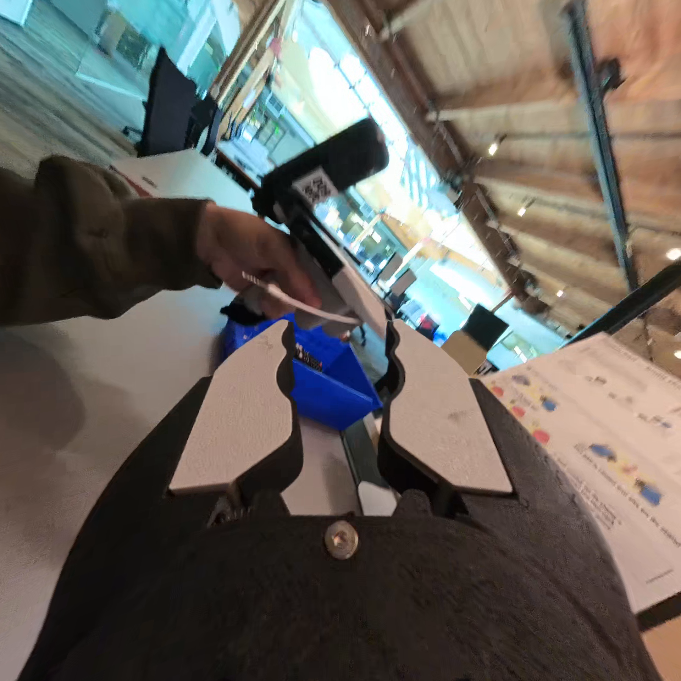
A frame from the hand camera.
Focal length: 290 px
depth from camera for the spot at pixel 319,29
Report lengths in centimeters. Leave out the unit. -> 444.1
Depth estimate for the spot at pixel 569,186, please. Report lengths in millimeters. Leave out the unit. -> 3641
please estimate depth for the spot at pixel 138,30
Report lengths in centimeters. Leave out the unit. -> 400.1
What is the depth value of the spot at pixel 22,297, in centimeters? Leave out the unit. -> 21.6
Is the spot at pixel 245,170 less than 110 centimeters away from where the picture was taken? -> no
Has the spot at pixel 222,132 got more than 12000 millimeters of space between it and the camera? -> no
